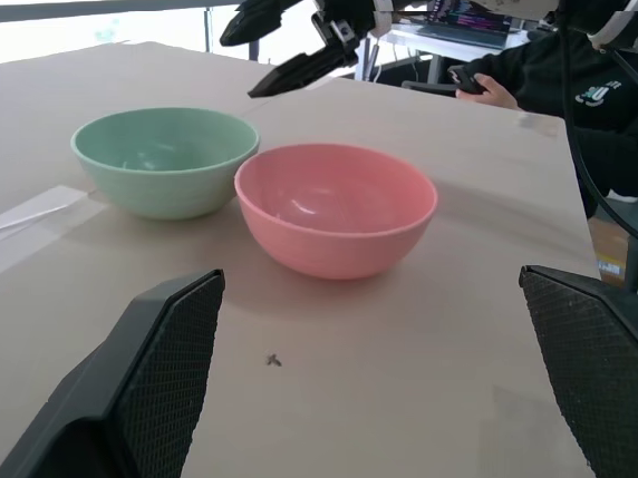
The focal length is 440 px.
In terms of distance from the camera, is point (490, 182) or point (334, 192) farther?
point (490, 182)

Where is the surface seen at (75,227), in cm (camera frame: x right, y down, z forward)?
(-18.9, -0.9, 34.6)

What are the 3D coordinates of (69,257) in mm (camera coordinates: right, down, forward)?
(-176, 14, 315)

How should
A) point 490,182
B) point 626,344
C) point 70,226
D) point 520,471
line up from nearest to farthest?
point 626,344, point 520,471, point 70,226, point 490,182

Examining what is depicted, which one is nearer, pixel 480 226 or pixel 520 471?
pixel 520 471

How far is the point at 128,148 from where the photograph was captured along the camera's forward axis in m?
0.39

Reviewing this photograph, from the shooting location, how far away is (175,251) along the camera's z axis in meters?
0.33

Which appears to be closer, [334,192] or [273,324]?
[273,324]

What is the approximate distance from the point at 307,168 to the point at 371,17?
124 millimetres

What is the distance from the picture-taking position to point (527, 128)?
658 mm

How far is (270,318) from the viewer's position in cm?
27.2

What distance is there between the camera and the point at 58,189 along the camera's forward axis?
0.39m

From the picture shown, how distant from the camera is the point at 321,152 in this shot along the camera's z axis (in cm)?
36.2

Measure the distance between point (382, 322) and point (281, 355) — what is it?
0.222 feet

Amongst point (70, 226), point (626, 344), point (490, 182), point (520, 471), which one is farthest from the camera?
point (490, 182)

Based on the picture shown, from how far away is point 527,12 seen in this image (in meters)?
0.34

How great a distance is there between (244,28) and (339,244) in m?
0.19

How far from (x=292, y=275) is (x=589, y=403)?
0.793 ft

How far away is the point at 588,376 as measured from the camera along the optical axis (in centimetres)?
7.4

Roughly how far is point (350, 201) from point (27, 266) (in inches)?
9.44

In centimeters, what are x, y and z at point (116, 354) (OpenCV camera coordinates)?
(-3.0, 1.7, 6.6)

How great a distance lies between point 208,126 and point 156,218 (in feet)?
0.37

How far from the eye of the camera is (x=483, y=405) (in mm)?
233
